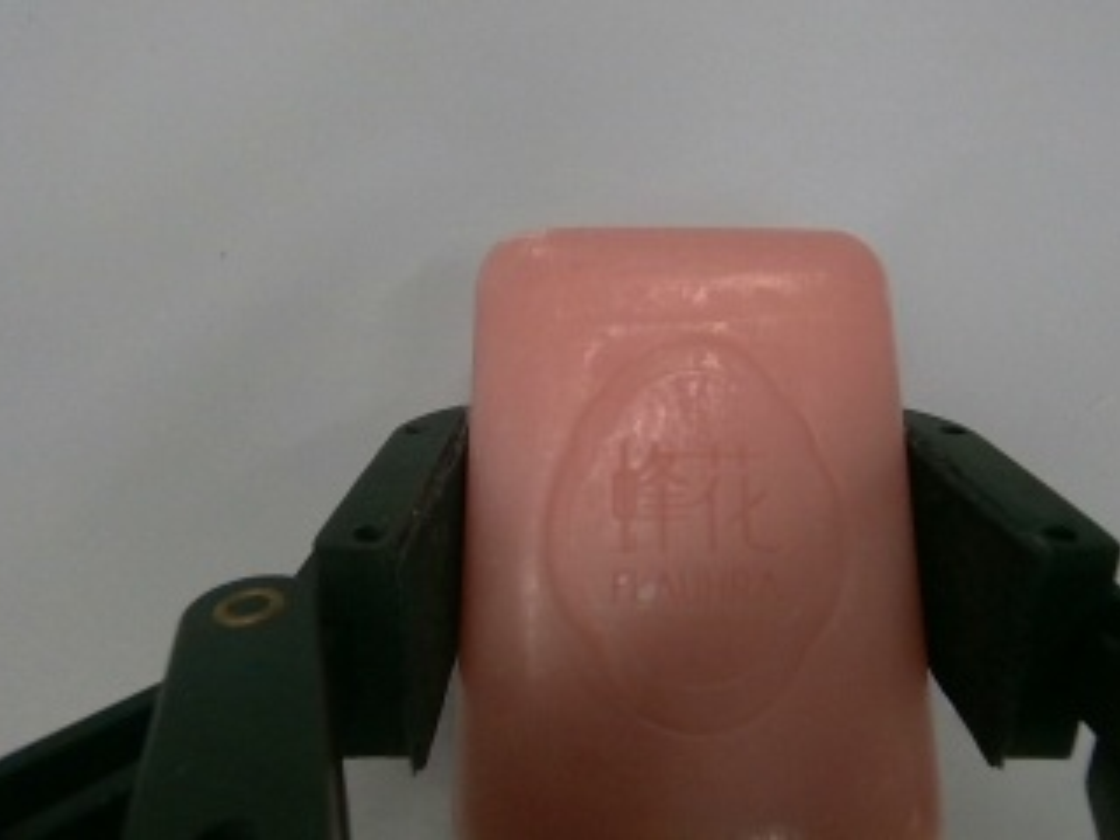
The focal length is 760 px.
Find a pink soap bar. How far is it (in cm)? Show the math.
Position in the image: (694, 708)
Opposite edges: (467, 535), (908, 535)
Apparent span = 908 - 467 = 441 px
Actual span: about 4.8 cm
Depth = focal length * actual span / apparent span = 760 * 4.8 / 441 = 8.3 cm
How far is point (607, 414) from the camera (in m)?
0.083
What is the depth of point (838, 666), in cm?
7.8
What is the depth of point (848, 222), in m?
0.124
